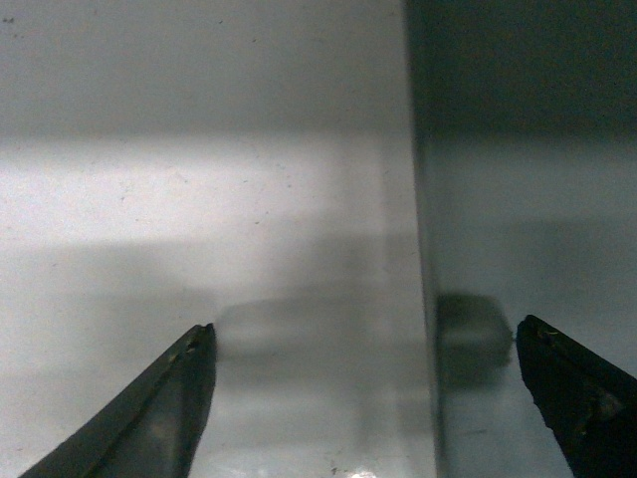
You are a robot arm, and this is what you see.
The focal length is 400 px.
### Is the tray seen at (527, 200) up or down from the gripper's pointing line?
The gripper should go up.

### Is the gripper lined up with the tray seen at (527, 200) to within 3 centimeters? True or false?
False.

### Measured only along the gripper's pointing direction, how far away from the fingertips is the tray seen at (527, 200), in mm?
About 24 millimeters, forward only.

